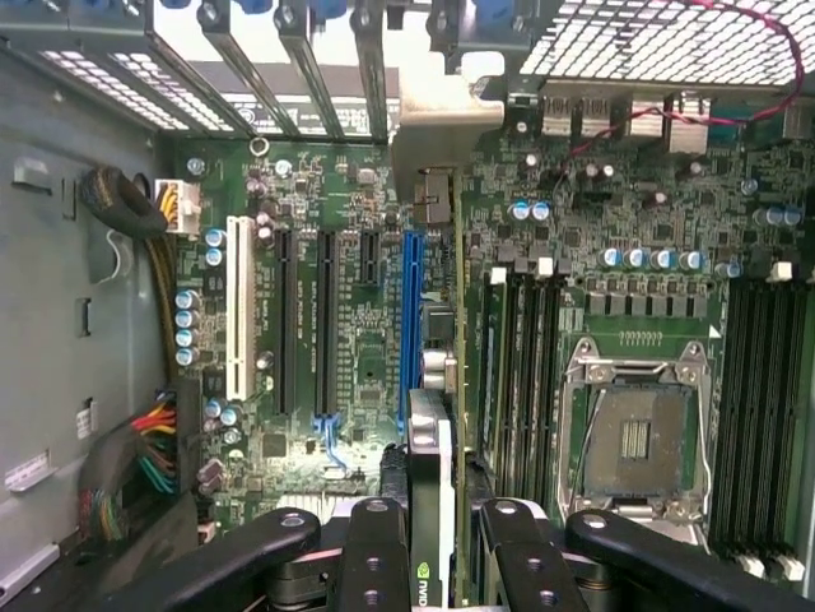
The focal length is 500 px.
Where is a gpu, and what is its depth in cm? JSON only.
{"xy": [429, 472], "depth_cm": 12.9}
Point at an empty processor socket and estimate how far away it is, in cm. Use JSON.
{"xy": [637, 440], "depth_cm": 25.4}
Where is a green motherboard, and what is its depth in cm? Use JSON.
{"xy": [345, 421], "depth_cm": 25.0}
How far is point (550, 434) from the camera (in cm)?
25.2
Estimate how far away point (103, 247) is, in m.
0.195
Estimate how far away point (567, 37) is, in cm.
17.0
